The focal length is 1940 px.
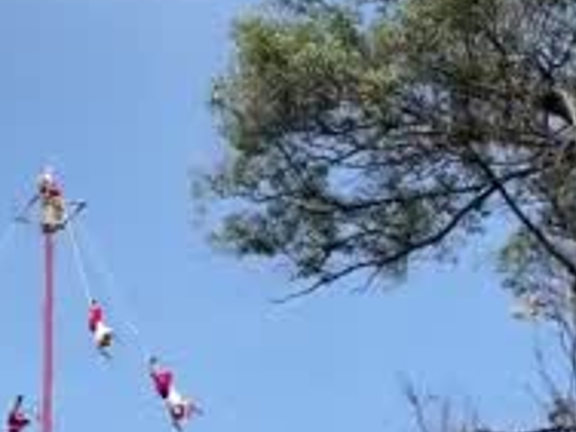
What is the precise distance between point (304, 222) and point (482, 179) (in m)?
1.21

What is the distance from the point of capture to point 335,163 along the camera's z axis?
12408 millimetres

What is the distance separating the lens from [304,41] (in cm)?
1168

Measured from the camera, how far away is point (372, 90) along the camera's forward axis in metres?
11.6

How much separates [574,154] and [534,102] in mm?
399

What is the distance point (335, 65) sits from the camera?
11601 millimetres

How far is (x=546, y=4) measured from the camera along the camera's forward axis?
36.8 feet

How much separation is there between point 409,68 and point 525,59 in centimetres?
67

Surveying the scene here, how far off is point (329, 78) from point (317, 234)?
4.59 ft

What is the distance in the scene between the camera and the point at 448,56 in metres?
11.3

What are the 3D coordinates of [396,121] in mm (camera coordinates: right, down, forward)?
(656, -576, 11915)

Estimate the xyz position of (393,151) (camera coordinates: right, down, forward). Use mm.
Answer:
(653, -399, 12199)

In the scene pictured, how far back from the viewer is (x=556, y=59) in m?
11.4

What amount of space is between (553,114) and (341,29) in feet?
4.44

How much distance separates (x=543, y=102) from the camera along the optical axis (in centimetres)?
1159

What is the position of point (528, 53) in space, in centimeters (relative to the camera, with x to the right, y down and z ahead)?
(137, -93, 1135)

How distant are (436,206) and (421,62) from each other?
155 cm

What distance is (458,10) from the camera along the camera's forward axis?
11.0m
